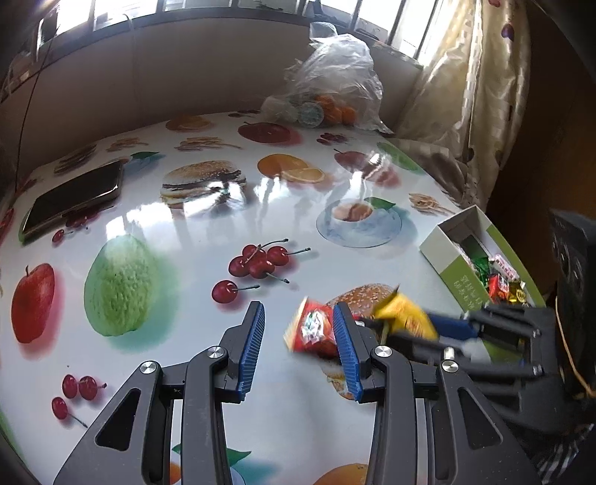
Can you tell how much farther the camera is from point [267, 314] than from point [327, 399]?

29 mm

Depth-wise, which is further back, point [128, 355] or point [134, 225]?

Point [134, 225]

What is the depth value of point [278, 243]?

189 mm

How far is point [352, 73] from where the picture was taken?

286 mm

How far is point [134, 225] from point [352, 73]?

378 mm

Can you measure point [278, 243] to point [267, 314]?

63 mm

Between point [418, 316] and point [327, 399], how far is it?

84 mm

